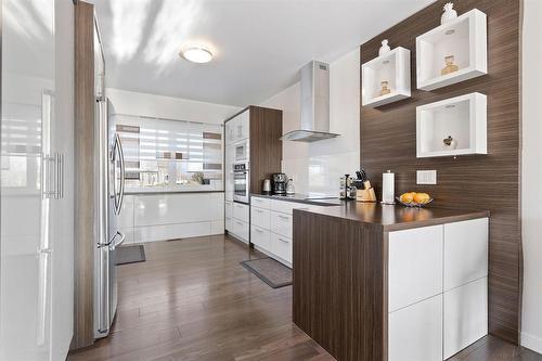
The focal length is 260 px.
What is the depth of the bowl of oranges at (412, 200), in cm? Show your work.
Edges: (395, 199), (433, 199)
Physical size ≈ 28.5 cm
Apparent size = 433 - 395 = 38 px
Depth = focal length · physical size / apparent size = 260 · 28.5 / 38 = 195.0 cm
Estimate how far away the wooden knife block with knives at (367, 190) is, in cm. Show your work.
Edges: (366, 180), (366, 202)
Physical size ≈ 20.2 cm
Apparent size = 202 - 180 = 22 px
Depth = focal length · physical size / apparent size = 260 · 20.2 / 22 = 238.7 cm
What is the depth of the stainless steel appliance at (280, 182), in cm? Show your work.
Edges: (280, 172), (280, 195)
Physical size ≈ 34.7 cm
Apparent size = 195 - 172 = 23 px
Depth = focal length · physical size / apparent size = 260 · 34.7 / 23 = 392.3 cm
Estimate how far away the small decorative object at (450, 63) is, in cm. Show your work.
Edges: (449, 55), (449, 73)
Physical size ≈ 13.3 cm
Apparent size = 73 - 55 = 18 px
Depth = focal length · physical size / apparent size = 260 · 13.3 / 18 = 192.1 cm
